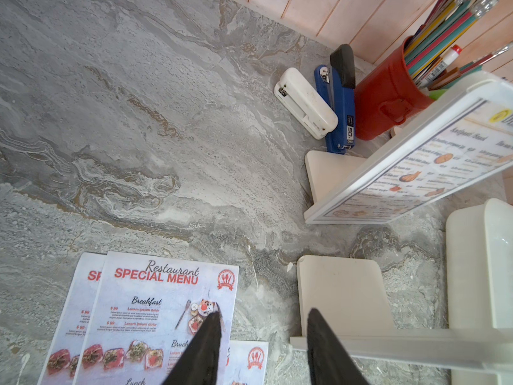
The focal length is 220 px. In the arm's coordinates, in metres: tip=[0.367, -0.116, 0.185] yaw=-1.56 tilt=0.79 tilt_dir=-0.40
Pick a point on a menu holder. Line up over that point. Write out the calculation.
Menu holder: at (485, 126)
Where the gripper would land: (208, 279)
Offset right in the picture ~ 0.176 m
Offset up in the picture ~ 0.115 m
Picture right, in the arm's axes = (cos(yaw), sin(yaw)) = (cos(-1.56), sin(-1.56)) = (0.011, -1.000)
Picture up, in the arm's axes = (-sin(yaw), cos(yaw)) = (1.000, 0.011)
Move = offset right * picture right + offset up * picture up = 0.176 * (0.011, -1.000) + 0.115 * (1.000, 0.011) = (0.117, -0.175) m
Goal = tip + move = (0.367, -0.116) + (0.117, -0.175) = (0.484, -0.291) m
Length of the move = sqrt(0.117**2 + (-0.175)**2) = 0.211 m
Lined up before the move (within 0.02 m)? 0.211 >= 0.02, so no
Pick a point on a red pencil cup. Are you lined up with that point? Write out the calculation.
Red pencil cup: at (389, 99)
Where the gripper would land: (208, 279)
Offset right in the picture ~ 0.223 m
Offset up in the picture ~ 0.222 m
Picture right, in the arm's axes = (cos(yaw), sin(yaw)) = (cos(-1.56), sin(-1.56)) = (0.011, -1.000)
Picture up, in the arm's axes = (-sin(yaw), cos(yaw)) = (1.000, 0.011)
Move = offset right * picture right + offset up * picture up = 0.223 * (0.011, -1.000) + 0.222 * (1.000, 0.011) = (0.224, -0.221) m
Goal = tip + move = (0.367, -0.116) + (0.224, -0.221) = (0.591, -0.337) m
Length of the move = sqrt(0.224**2 + (-0.221)**2) = 0.315 m
Lined up (within 0.02 m)? 0.315 >= 0.02, so no
